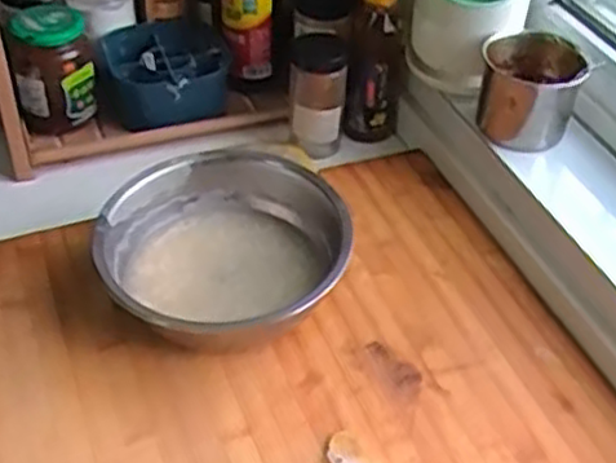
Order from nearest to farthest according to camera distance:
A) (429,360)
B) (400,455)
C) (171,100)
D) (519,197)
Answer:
1. (400,455)
2. (429,360)
3. (519,197)
4. (171,100)

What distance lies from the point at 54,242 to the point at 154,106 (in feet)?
0.603

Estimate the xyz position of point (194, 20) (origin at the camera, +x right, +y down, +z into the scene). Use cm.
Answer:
(-12.8, -23.9, 96.2)

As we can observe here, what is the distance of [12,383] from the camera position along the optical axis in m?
0.639

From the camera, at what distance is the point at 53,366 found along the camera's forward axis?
648 millimetres

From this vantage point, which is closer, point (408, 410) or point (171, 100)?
point (408, 410)

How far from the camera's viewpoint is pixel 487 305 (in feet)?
2.365

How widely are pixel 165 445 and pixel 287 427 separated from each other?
8.7cm

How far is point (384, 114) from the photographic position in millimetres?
891

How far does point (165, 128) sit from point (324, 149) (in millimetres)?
165

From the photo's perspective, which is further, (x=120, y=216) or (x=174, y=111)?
(x=174, y=111)

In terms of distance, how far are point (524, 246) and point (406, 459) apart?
0.241 metres

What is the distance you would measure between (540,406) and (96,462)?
328mm

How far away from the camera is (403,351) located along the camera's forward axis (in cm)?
67.8

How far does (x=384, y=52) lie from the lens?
2.811 feet

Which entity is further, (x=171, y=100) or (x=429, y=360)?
(x=171, y=100)

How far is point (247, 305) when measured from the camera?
2.291 feet

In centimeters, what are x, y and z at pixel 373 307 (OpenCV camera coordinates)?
(5.5, 6.3, 71.1)

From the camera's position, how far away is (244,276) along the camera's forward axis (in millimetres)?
712

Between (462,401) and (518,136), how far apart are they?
0.264 meters

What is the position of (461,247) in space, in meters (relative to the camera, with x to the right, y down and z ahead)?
(0.139, 0.015, 0.769)

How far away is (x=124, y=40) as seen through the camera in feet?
3.104

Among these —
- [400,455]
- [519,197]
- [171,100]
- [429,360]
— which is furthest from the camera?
[171,100]
